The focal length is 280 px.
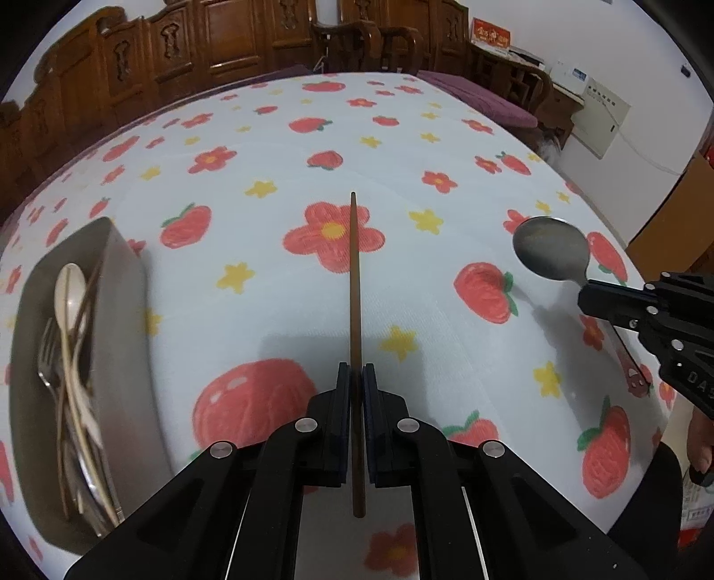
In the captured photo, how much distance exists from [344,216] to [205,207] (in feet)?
0.399

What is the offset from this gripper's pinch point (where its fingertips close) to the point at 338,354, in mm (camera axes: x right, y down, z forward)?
(-10, -7, 19)

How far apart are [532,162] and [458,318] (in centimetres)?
32.0

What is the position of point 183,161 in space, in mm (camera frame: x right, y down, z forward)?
(-202, -166, 241)

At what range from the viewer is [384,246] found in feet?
0.622

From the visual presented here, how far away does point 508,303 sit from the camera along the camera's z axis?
175 mm

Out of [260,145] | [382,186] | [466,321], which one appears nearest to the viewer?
[466,321]

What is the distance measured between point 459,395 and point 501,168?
0.280m

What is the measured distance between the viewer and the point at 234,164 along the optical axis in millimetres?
234

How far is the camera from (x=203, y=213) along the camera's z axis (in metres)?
0.198

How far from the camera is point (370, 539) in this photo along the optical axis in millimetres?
100

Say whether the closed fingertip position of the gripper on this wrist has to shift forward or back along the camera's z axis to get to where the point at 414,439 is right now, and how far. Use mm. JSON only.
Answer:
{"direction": "back", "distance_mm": 58}

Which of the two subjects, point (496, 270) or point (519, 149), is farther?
point (519, 149)

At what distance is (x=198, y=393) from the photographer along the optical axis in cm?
13.0

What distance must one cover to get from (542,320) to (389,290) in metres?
0.119

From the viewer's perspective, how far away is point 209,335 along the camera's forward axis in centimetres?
14.8

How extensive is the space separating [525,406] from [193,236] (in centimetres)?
26.5

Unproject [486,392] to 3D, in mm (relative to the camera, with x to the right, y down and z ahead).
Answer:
(76, 52, 143)

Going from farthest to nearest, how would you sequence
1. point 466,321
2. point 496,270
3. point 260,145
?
1. point 260,145
2. point 496,270
3. point 466,321

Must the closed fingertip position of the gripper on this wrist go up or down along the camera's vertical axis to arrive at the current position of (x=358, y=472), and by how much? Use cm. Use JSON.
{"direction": "down", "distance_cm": 4.5}

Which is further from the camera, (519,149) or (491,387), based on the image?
(519,149)

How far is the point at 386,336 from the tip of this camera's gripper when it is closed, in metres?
0.035

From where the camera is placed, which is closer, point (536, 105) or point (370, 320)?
point (370, 320)

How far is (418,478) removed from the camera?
59 millimetres

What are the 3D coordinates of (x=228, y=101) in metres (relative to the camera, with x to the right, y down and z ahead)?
(-0.224, -0.353, 0.343)

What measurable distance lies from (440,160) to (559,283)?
0.177 meters

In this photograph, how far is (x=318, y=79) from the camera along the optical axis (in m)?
0.406
